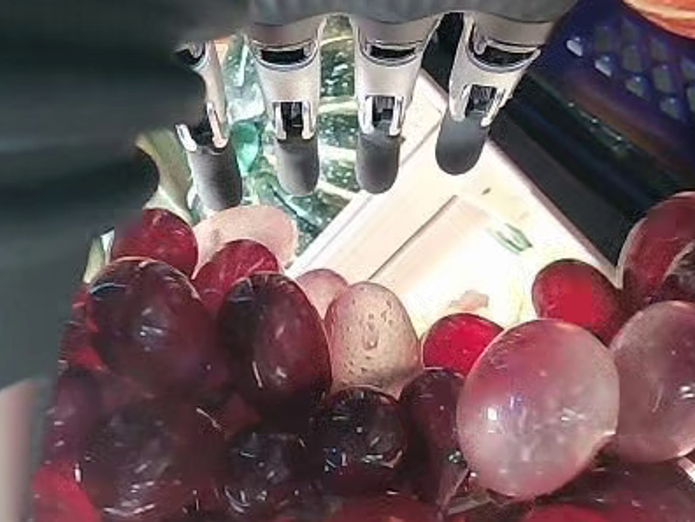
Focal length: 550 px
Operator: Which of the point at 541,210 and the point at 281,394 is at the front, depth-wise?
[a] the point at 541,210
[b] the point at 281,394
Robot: b
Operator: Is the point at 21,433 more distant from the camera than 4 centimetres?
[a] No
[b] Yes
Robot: b
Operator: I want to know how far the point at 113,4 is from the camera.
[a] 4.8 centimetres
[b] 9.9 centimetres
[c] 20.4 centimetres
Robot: a
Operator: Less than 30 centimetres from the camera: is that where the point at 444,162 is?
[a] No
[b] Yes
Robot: b
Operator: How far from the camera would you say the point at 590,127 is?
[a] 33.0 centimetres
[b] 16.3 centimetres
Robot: a
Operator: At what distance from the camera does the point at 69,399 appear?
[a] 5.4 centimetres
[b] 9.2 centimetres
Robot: b
